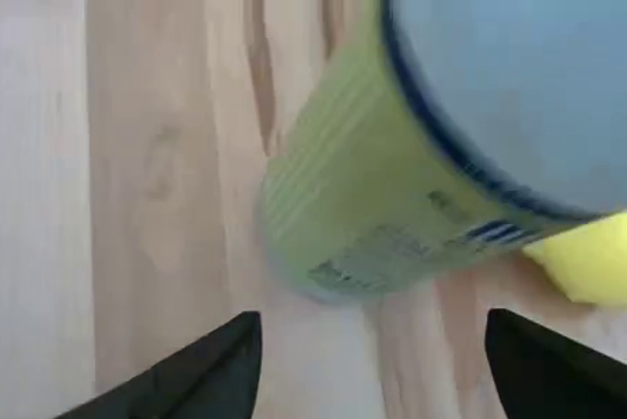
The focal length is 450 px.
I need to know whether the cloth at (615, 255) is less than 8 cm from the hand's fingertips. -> no
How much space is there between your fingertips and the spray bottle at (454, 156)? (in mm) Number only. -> 49
